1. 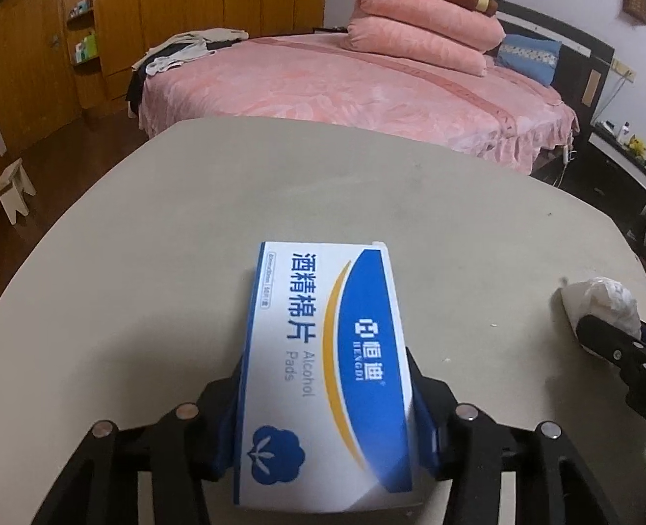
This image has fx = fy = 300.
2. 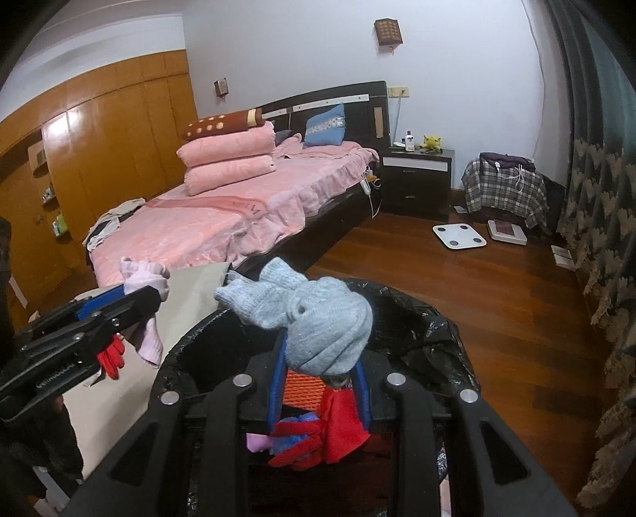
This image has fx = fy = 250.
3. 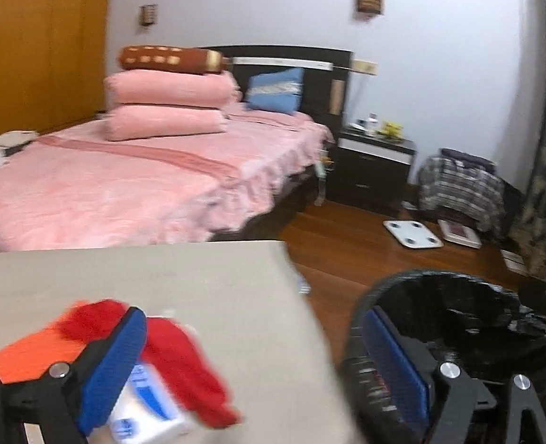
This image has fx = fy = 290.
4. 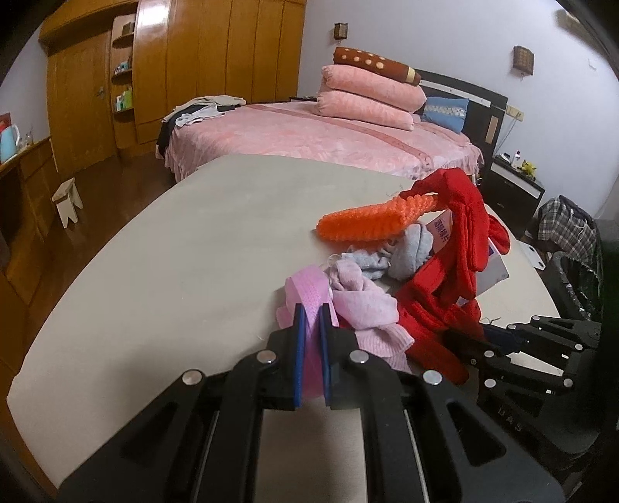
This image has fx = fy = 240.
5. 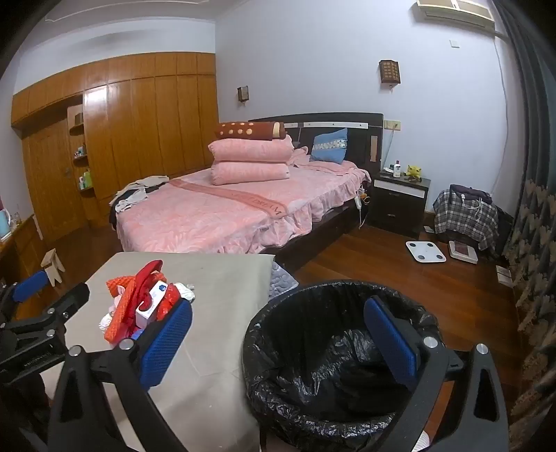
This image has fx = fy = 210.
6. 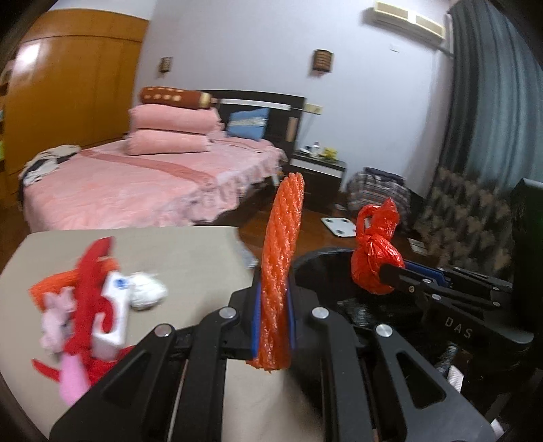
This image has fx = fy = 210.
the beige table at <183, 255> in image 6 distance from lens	0.353 m
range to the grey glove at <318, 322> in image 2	0.091 m
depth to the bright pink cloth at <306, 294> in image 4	0.130 m
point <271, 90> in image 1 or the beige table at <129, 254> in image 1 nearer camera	the beige table at <129, 254> in image 1
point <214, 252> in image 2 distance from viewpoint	0.832 m
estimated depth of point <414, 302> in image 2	0.277 m
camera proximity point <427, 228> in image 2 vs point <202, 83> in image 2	point <427, 228> in image 2
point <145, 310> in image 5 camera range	0.330 m
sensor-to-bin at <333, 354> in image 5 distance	0.424 m
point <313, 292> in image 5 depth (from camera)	0.438 m
